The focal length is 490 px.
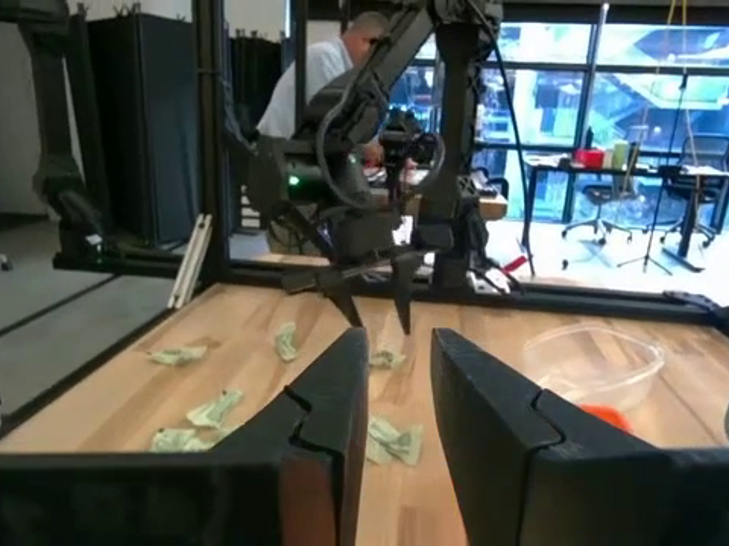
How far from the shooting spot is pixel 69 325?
2654mm

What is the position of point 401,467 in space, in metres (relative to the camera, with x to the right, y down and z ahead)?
(0.028, 0.148, 0.377)

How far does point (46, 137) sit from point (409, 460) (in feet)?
2.306

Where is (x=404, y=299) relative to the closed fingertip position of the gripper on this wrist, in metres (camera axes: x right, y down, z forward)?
(0.032, 0.010, 0.414)

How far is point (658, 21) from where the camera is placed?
3973mm

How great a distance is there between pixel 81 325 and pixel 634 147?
4.190m

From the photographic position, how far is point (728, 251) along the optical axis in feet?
13.934

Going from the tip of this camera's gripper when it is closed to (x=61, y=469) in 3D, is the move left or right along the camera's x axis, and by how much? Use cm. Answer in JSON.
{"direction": "left", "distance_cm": 3.2}

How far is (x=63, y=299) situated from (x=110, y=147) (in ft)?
3.690

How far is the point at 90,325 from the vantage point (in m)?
2.664

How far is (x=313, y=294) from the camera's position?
2.422ft

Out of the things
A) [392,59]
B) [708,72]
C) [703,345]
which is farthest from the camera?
[708,72]

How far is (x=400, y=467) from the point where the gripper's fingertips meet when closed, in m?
0.298

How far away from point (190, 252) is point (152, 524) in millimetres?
720

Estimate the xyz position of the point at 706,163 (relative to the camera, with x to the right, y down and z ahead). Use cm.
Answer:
(293.3, -94.3, 420.1)

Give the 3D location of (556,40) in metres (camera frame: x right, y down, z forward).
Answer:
(1.614, -1.958, 4.121)

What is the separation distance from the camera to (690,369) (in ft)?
1.805

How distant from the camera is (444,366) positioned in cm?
9.3

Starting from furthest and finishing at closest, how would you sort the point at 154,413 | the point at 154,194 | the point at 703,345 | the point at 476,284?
the point at 154,194
the point at 476,284
the point at 703,345
the point at 154,413

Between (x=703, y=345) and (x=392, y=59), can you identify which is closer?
(x=392, y=59)

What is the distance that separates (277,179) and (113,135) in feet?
11.401

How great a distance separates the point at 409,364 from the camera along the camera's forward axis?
0.539 meters

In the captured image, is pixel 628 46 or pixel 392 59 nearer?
pixel 392 59

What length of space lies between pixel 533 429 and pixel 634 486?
0.074 feet

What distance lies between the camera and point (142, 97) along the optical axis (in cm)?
324.5

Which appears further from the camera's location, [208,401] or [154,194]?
[154,194]

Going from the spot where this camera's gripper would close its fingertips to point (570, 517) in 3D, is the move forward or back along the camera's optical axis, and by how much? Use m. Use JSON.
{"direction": "back", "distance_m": 0.058}
